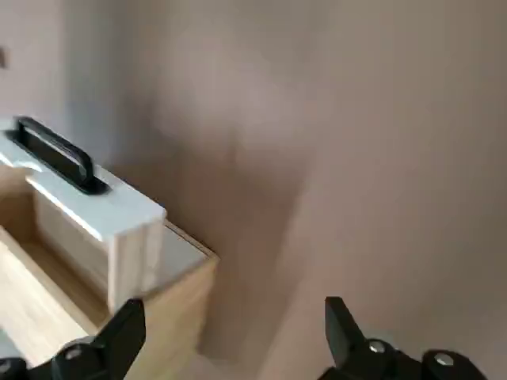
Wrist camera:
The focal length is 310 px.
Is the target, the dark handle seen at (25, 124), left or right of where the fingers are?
left
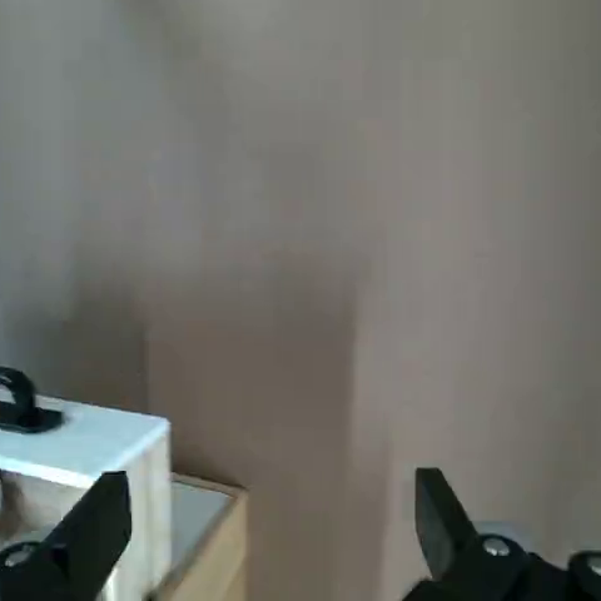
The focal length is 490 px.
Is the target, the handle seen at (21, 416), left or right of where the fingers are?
left
